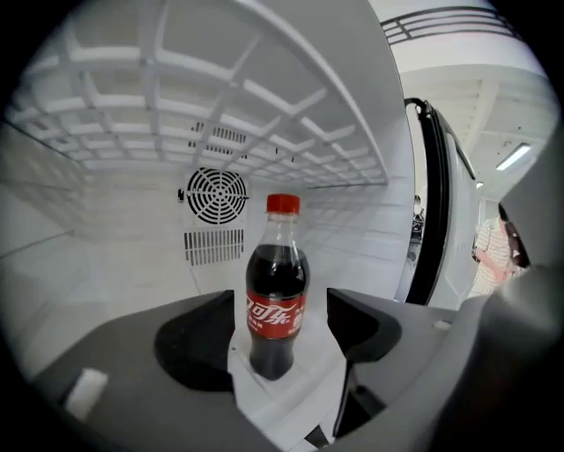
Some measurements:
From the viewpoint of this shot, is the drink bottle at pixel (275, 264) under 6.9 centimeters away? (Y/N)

N

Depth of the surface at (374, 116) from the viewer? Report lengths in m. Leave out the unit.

0.148

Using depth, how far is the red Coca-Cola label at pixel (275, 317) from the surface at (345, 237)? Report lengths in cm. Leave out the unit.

17.4

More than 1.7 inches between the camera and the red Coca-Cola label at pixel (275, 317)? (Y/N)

Y

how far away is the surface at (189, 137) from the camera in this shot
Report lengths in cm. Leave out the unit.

7.3

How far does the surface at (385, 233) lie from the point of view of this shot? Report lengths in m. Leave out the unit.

0.168

